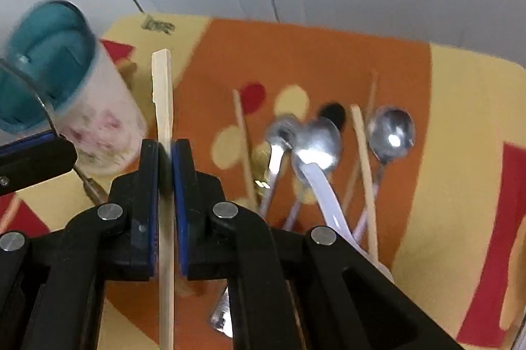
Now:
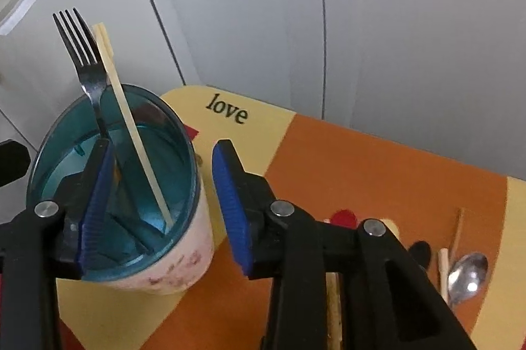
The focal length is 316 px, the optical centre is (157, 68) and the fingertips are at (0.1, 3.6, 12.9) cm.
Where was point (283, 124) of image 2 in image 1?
[203, 28]
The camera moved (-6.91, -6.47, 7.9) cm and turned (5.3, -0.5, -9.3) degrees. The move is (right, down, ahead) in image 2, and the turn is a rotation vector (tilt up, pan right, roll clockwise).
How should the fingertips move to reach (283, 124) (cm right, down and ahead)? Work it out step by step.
Match in image 1: (203, 28)
Lens distortion: too large to triangulate
Depth by eye ≈ 31.2 cm
Right of the camera ≈ 13.3 cm
Down from the camera ≈ 5.9 cm
Offset = (right, down, depth) - fingertips = (13.3, 5.9, 31.2) - (0.1, 3.6, 12.9) = (13.2, 2.3, 18.3) cm
Would the fingertips close on that exact spot? no
